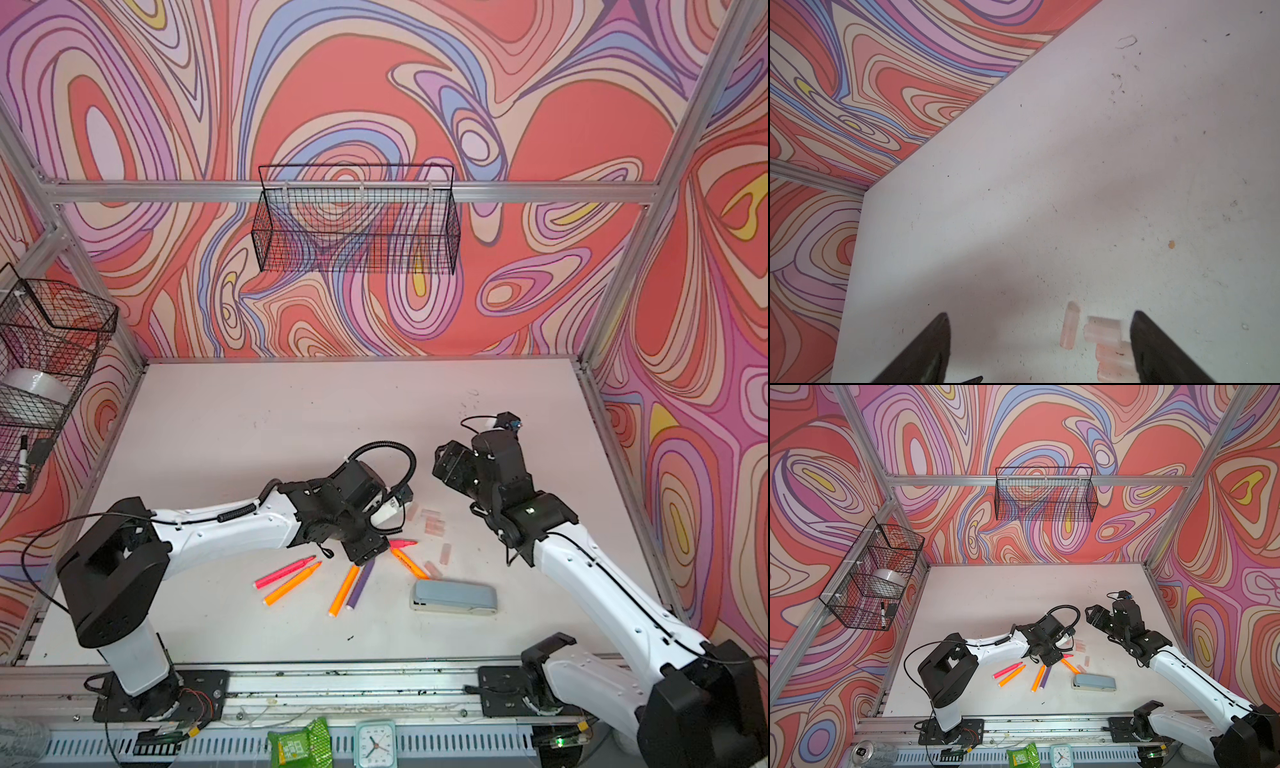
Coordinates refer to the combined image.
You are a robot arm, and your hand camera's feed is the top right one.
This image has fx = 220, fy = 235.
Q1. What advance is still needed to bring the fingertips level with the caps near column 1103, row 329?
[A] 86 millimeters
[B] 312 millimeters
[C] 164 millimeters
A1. [A] 86 millimeters

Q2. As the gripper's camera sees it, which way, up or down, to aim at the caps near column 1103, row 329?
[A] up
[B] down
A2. [B] down

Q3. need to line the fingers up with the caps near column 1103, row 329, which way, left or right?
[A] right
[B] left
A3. [A] right

